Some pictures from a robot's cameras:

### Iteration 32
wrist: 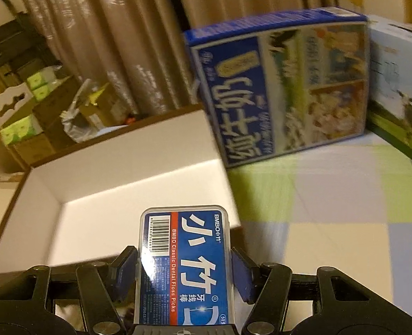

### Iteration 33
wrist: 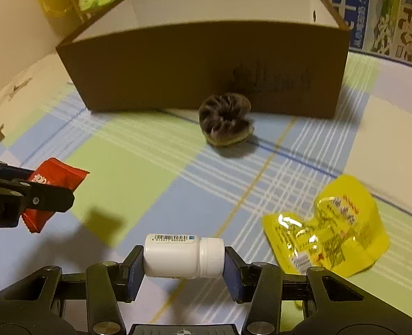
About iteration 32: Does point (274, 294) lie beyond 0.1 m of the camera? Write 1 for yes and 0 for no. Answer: 0
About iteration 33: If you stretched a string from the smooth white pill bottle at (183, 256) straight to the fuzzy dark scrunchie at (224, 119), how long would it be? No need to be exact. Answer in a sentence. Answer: My estimate is 0.18 m.
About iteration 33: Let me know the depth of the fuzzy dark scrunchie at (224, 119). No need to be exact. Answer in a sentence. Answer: It's roughly 0.28 m from the lens.
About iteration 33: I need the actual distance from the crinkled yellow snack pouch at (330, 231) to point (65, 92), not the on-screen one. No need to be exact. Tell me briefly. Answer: roughly 0.47 m
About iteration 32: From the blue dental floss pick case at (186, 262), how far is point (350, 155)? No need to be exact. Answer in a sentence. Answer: The distance is about 0.39 m.
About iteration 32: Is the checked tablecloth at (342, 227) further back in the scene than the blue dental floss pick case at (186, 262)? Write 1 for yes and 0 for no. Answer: 1
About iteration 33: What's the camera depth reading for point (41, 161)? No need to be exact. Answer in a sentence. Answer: Its depth is about 0.31 m.
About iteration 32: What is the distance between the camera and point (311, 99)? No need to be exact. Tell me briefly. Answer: Estimated at 0.38 m.
